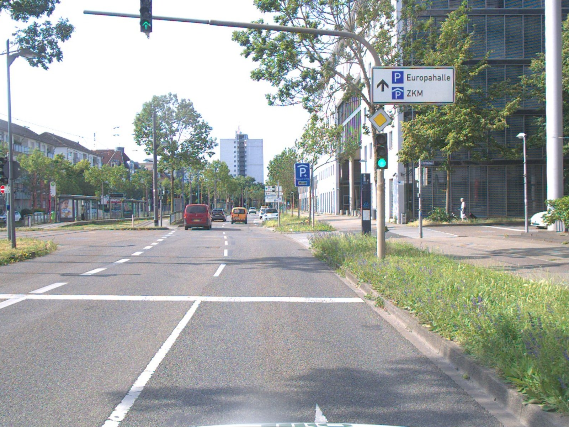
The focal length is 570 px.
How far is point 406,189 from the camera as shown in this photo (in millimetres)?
42263

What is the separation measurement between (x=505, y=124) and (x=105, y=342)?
40.3 metres

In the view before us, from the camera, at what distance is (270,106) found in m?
17.2

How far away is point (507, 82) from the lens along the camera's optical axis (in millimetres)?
37697

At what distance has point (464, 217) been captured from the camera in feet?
137

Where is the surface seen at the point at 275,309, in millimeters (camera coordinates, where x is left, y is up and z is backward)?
(146, -1415, -8878)

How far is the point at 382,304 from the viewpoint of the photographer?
9.25 meters

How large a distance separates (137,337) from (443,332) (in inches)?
142

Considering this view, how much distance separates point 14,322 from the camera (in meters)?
7.72

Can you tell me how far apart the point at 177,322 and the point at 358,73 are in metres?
9.45

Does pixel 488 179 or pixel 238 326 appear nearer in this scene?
pixel 238 326

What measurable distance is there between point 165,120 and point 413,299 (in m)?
46.0

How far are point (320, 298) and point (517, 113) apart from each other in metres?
36.8

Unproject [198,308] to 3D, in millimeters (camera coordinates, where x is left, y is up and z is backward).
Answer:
(1347, -1418, -8978)

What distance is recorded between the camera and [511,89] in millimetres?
37068

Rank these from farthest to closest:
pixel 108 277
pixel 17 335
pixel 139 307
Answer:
1. pixel 108 277
2. pixel 139 307
3. pixel 17 335

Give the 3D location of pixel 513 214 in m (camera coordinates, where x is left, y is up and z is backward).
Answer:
(-16.70, -0.04, -42.09)

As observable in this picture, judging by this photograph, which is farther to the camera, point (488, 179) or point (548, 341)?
point (488, 179)

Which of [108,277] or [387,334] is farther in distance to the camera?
[108,277]

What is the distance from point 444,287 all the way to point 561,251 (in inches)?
382

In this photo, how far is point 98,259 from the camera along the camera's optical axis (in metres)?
17.5

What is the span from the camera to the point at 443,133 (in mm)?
37092

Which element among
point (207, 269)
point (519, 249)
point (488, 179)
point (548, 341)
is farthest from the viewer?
point (488, 179)
